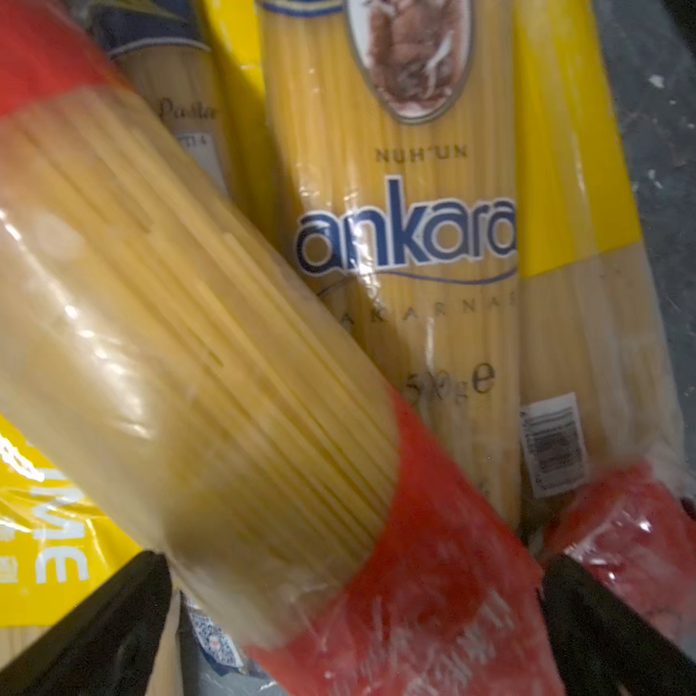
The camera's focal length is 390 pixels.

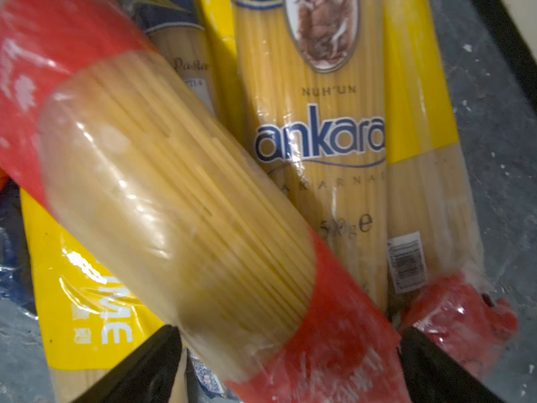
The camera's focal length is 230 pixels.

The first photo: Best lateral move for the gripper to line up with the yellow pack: left.
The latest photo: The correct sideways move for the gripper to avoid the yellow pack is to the right.
